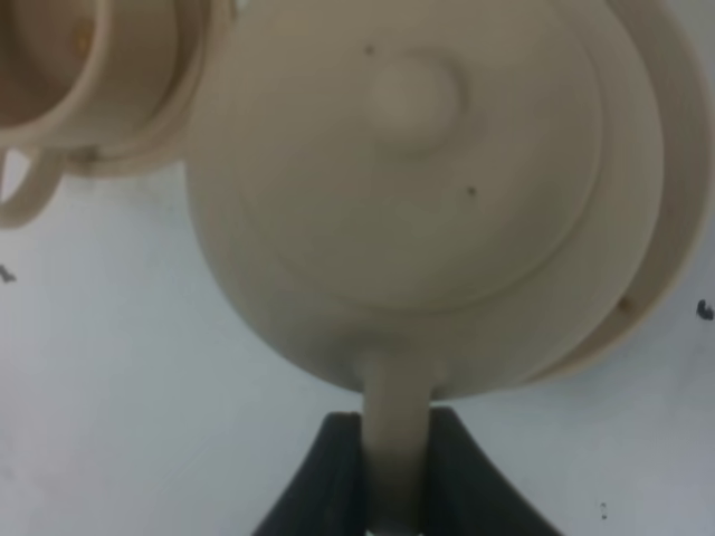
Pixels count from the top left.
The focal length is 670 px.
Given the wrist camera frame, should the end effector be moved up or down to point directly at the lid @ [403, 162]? Up
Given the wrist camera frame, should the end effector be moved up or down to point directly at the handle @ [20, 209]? Up
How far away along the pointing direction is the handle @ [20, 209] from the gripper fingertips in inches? Approx. 2.1 inches
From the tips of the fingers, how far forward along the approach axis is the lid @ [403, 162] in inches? Approx. 1.0 inches
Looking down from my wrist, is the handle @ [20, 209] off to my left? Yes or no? Yes
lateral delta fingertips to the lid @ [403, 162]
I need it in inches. Right by 0.2 inches
